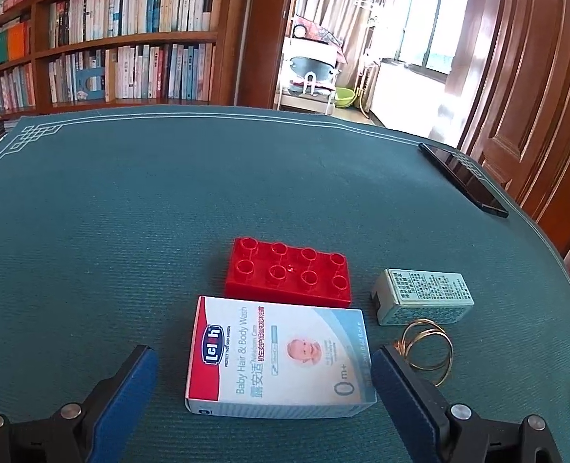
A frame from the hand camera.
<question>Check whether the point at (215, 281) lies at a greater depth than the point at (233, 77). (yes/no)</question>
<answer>no</answer>
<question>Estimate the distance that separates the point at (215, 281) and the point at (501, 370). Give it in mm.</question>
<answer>196 mm</answer>
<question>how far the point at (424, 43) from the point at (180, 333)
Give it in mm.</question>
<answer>3536 mm</answer>
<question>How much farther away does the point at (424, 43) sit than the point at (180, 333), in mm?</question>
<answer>2371 mm</answer>
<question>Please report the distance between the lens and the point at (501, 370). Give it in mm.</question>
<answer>147 mm</answer>
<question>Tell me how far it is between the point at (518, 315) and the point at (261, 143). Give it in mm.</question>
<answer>296 mm</answer>
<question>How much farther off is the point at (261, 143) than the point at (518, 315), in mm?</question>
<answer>119 mm</answer>
